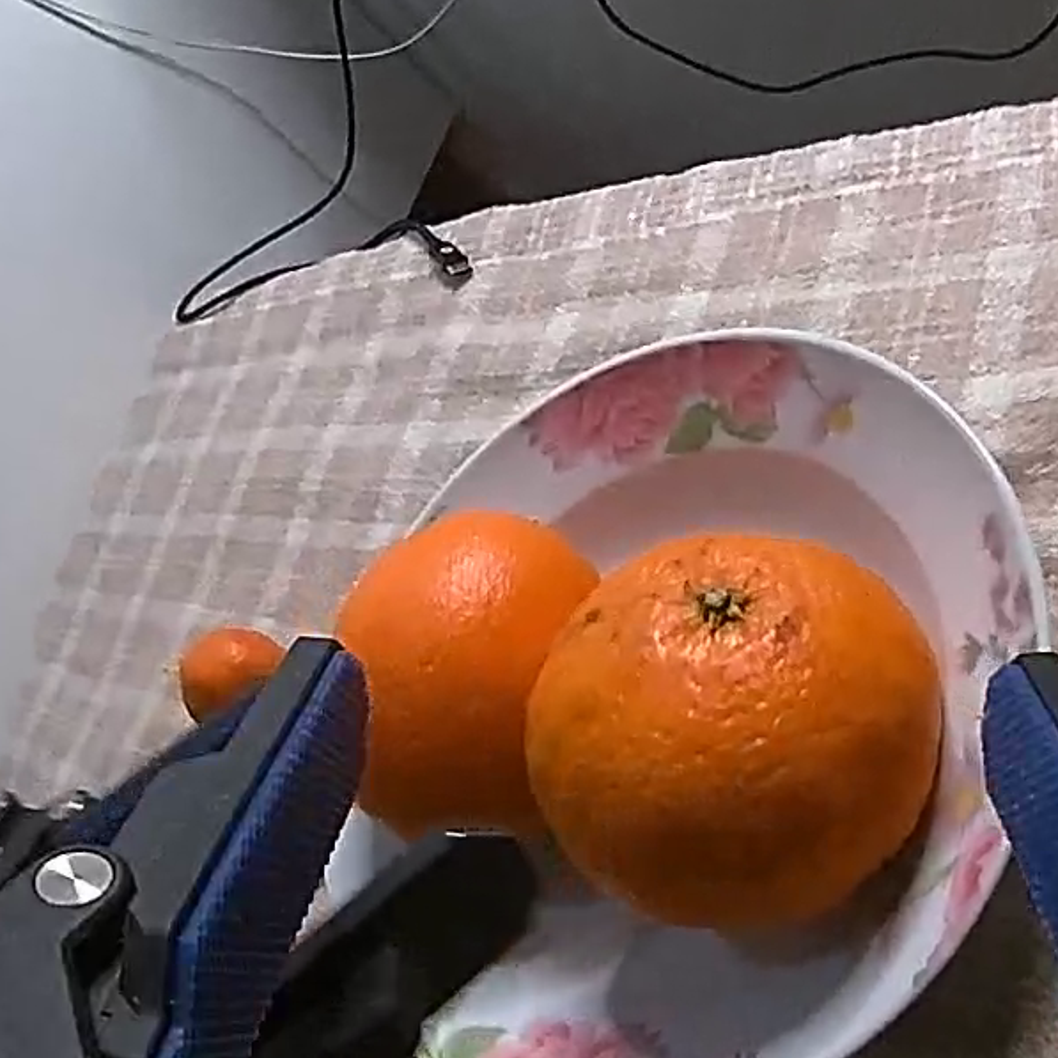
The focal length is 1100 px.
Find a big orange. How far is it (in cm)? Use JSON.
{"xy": [741, 699], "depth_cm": 16.5}
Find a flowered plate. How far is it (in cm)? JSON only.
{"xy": [614, 1026], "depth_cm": 19.0}
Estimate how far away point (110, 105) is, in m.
0.55
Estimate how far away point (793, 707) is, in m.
0.16
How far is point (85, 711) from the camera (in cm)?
39.5
